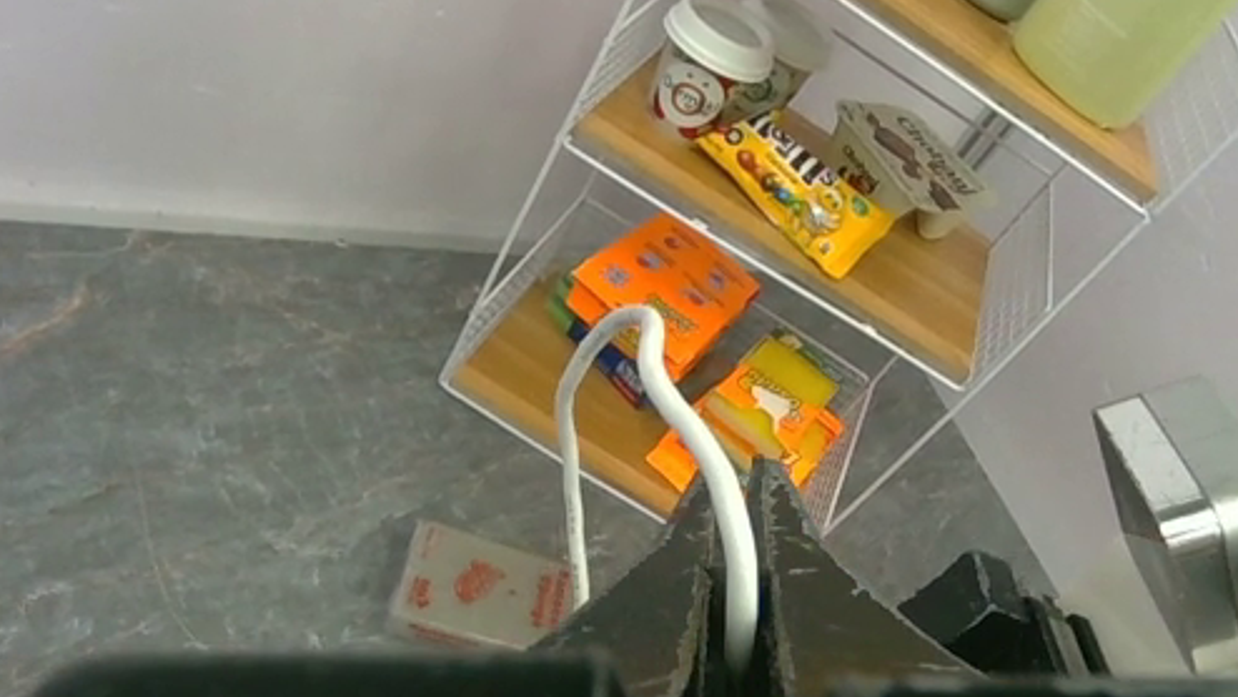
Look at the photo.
* **the small packet at (x=798, y=189) width, estimated:** 1.9 in
* **max dimension of the small packet at (x=798, y=189):** 4.5 in
* **lens-to-small packet at (x=798, y=189) distance:** 24.1 in
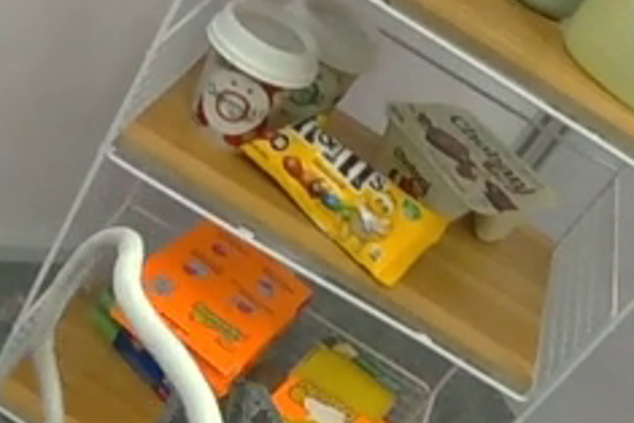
* **lens-to-small packet at (x=360, y=208) distance:** 25.1 in
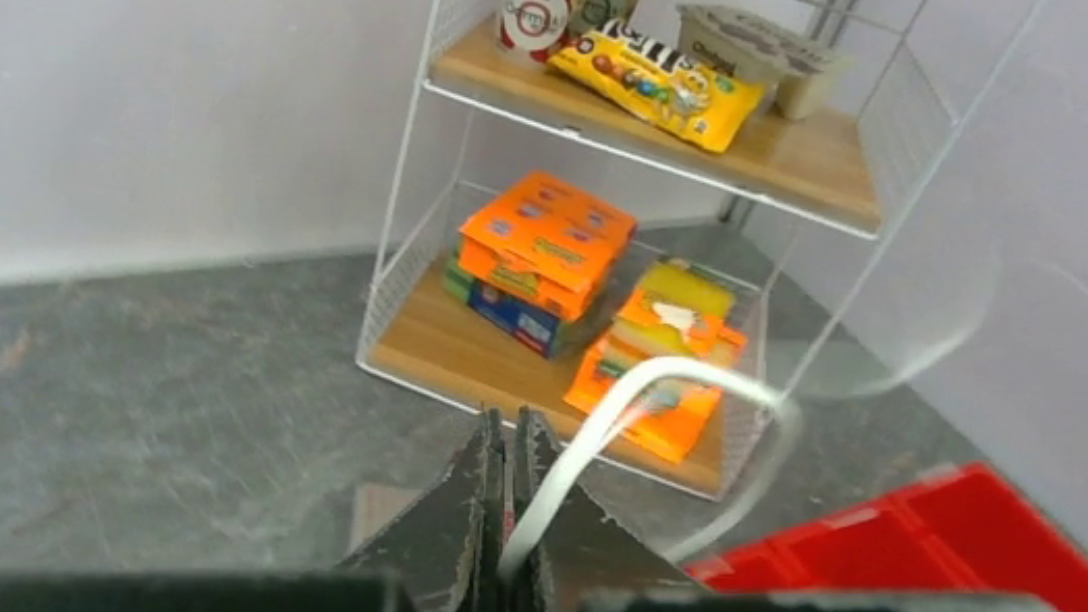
* **lens-to-small packet at (x=659, y=84) distance:** 19.7 in
